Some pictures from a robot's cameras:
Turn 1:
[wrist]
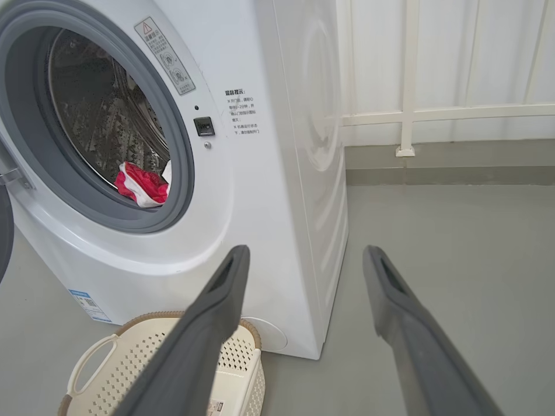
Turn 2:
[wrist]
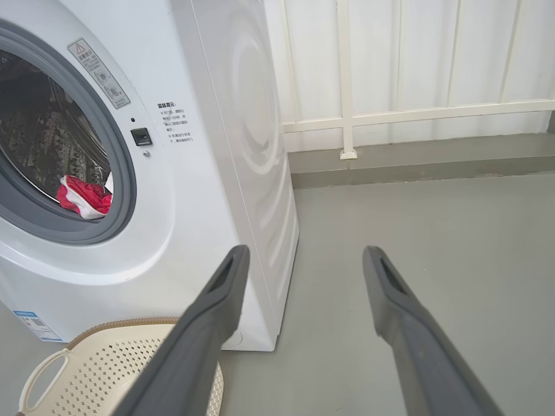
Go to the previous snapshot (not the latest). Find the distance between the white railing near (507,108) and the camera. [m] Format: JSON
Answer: {"estimate_m": 0.930}
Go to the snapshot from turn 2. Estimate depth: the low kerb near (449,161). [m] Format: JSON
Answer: {"estimate_m": 1.029}
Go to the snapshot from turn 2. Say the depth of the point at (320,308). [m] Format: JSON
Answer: {"estimate_m": 0.665}
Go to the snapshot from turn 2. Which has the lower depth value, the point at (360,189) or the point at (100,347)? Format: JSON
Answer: {"estimate": "point at (100,347)"}
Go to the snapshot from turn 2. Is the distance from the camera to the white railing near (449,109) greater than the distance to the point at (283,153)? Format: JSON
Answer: {"estimate": true}
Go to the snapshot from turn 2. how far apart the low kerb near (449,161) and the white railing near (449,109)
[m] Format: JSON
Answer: {"estimate_m": 0.217}
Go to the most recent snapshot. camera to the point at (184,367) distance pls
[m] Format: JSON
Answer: {"estimate_m": 0.062}
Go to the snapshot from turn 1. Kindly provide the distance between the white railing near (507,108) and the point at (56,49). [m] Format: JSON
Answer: {"estimate_m": 1.252}
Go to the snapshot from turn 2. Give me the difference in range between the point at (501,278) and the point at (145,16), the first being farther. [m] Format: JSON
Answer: {"estimate_m": 0.335}
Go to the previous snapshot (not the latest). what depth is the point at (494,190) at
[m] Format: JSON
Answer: {"estimate_m": 0.906}
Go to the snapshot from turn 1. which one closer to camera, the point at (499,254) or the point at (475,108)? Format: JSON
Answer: {"estimate": "point at (499,254)"}
